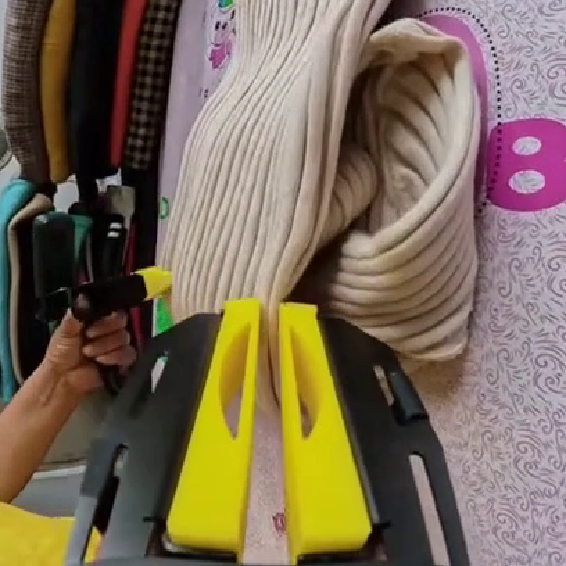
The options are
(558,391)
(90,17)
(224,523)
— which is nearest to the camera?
(224,523)

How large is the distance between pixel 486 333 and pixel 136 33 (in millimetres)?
731

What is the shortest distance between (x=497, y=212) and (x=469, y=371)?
71 millimetres

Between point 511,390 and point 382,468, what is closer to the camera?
point 382,468

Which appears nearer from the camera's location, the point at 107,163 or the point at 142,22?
the point at 142,22

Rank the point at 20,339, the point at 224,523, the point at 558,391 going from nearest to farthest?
1. the point at 224,523
2. the point at 558,391
3. the point at 20,339

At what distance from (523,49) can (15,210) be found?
0.84 metres

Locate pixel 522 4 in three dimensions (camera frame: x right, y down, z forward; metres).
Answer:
(0.106, -0.121, 0.127)

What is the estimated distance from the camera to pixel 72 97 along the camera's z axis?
1.988 ft

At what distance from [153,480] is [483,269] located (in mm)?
153

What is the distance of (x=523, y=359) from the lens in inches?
5.57

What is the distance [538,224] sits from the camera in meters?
0.14

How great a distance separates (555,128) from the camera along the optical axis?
0.12 meters

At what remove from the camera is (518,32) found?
132 mm

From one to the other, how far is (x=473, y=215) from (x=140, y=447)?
0.16m

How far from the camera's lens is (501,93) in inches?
5.69

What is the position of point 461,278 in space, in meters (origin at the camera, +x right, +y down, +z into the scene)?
(0.072, -0.002, 0.148)

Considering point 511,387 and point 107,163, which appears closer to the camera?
point 511,387

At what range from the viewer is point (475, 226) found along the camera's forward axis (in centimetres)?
16.3

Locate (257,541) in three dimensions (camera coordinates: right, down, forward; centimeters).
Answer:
(-2.2, 25.2, 33.0)

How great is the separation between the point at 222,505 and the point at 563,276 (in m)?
0.14

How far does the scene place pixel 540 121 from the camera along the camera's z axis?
0.428 feet

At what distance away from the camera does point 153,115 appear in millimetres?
682
